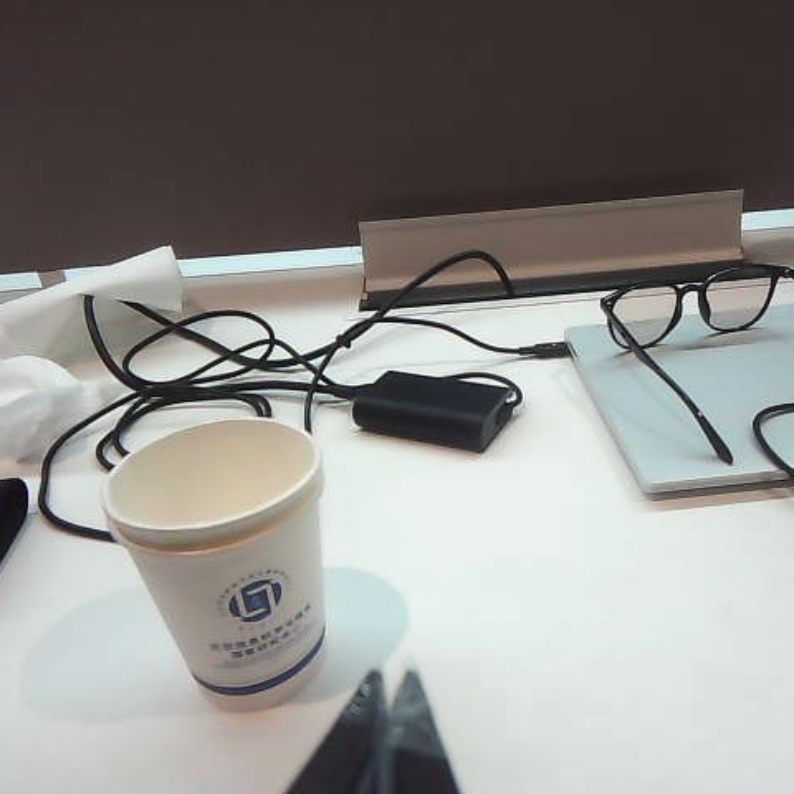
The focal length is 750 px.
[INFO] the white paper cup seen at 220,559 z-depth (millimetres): 248
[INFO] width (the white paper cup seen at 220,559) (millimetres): 64
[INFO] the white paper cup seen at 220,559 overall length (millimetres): 106
